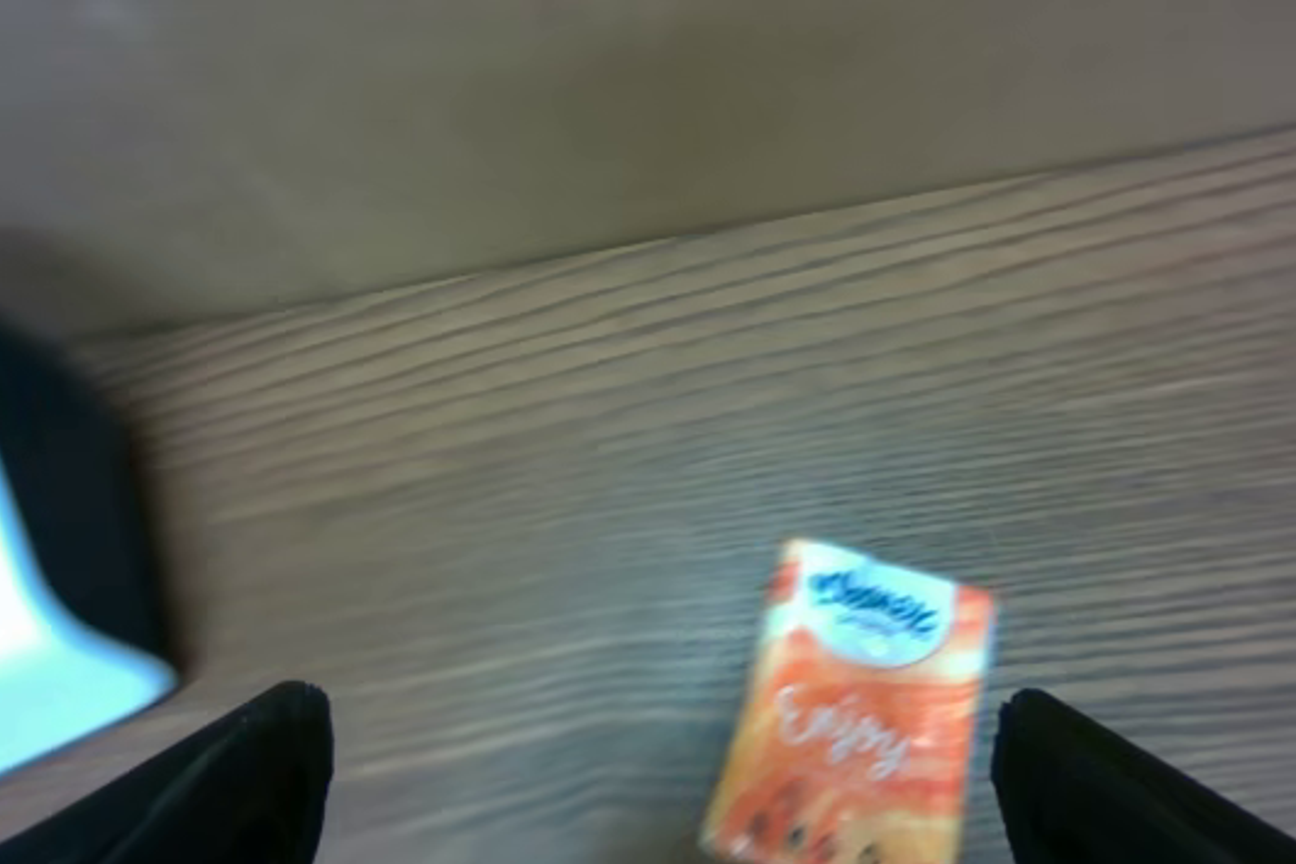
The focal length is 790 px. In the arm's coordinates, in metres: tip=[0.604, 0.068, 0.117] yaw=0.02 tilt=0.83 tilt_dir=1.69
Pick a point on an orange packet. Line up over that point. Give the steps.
Orange packet: pixel (835, 806)
Spot straight below the gripper: (719, 749)
Offset right in the picture ≈ 0.028 m
Offset up in the picture ≈ -0.013 m
Picture right, in the arm's axes = (cos(yaw), sin(yaw)) = (cos(0.02), sin(0.02)) = (1.000, 0.020)
Picture up, in the arm's axes = (-sin(yaw), cos(yaw)) = (-0.020, 1.000)
Move = offset right × picture right + offset up × picture up = 0.028 × (1.000, 0.020) + (-0.013) × (-0.020, 1.000) = (0.028, -0.012) m
Goal = tip + move = (0.604, 0.068) + (0.028, -0.012) = (0.632, 0.056) m
Distance to move = √(0.028² + (-0.012)²) = 0.030 m
Lined up already (within 0.02 m)? 0.030 ≥ 0.02, so no
